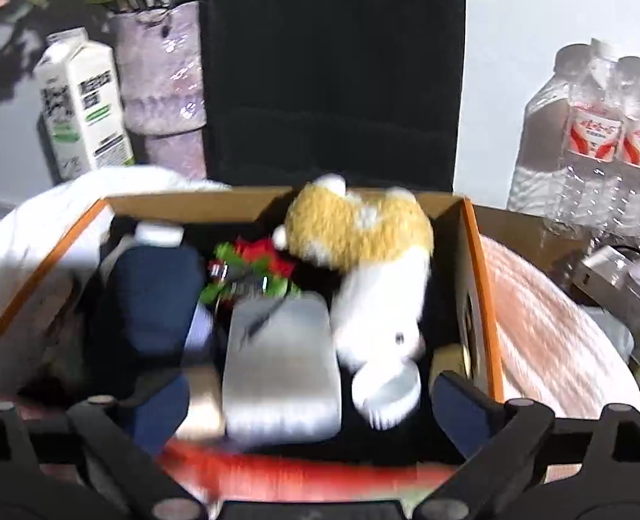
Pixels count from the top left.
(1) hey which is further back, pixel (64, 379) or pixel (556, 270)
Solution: Pixel (556, 270) is more distant.
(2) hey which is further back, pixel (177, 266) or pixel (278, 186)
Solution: Pixel (278, 186) is more distant.
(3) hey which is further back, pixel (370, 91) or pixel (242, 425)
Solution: Pixel (370, 91) is more distant.
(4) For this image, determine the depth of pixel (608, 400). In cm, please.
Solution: Looks like 22.6 cm.
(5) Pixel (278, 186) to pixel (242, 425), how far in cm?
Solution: That's roughly 30.2 cm.
